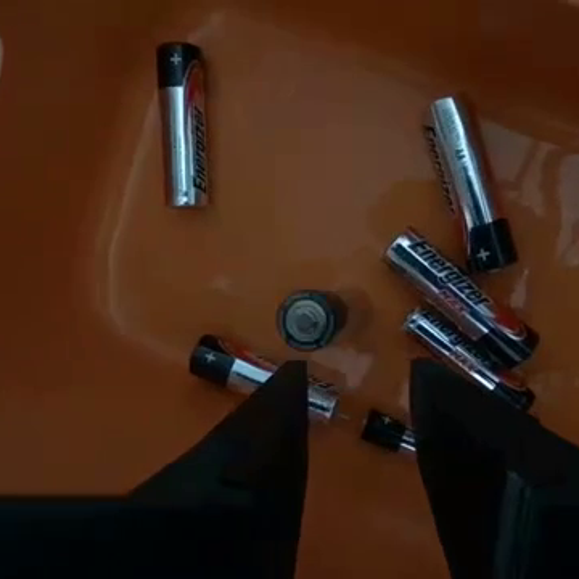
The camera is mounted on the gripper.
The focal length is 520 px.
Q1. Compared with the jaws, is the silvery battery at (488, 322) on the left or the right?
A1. right

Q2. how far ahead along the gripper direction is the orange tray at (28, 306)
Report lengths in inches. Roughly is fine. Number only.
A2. 2

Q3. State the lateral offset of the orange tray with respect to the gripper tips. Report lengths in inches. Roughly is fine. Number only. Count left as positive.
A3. 4

